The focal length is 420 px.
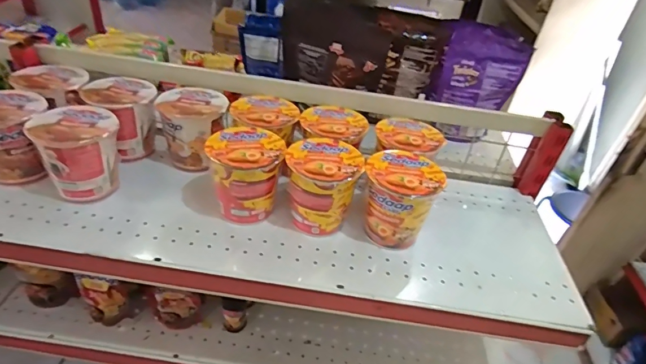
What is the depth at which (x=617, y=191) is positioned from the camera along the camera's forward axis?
4.488 ft

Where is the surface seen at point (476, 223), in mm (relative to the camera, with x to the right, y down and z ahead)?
(250, 67, 682)

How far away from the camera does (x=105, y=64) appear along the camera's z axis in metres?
0.750

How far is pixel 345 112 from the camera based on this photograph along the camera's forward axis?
0.698 meters

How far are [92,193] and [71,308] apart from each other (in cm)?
27.0

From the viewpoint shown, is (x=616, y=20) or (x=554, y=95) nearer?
(x=616, y=20)

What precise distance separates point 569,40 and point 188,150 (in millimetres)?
2247

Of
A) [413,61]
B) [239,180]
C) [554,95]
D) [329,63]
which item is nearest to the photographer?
[239,180]

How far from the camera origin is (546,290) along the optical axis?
1.888ft

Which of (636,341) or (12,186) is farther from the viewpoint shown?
(636,341)

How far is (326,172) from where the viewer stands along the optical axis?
559 mm

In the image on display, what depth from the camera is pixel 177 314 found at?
28.30 inches

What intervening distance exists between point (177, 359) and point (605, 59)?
2500mm

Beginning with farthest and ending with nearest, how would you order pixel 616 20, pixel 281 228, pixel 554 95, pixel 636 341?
pixel 554 95 → pixel 616 20 → pixel 636 341 → pixel 281 228

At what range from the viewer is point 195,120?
2.113 feet

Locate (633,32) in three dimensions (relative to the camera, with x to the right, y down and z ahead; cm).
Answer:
(164.4, -79.1, 222.2)

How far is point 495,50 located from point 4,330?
0.981 m

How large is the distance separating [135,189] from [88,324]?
26.5cm

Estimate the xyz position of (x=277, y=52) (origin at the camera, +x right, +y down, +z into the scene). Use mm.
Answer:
(-95, -270, 875)

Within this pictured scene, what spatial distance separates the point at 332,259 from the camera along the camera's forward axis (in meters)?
0.580

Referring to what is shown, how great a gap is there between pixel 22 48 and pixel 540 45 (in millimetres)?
2344

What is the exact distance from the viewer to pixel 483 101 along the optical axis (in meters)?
0.809

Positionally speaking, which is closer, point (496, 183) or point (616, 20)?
point (496, 183)
